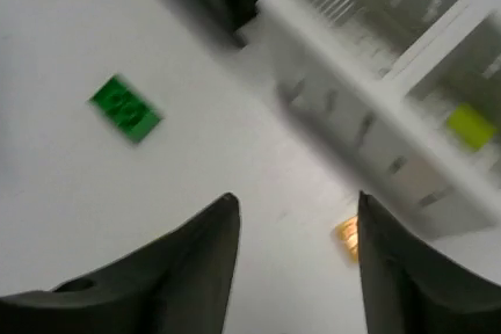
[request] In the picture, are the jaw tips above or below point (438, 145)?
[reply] In the picture, the jaw tips are below point (438, 145).
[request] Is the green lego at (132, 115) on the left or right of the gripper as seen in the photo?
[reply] In the photo, the green lego at (132, 115) is found to the left of the gripper.
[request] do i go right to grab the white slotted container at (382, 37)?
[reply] Yes
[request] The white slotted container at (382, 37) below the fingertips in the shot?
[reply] No.
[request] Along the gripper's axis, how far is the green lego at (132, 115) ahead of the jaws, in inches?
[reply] The approach depth from the fingertips to the green lego at (132, 115) is about 6.8 inches.
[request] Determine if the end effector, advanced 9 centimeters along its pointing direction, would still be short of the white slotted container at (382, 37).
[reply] Yes
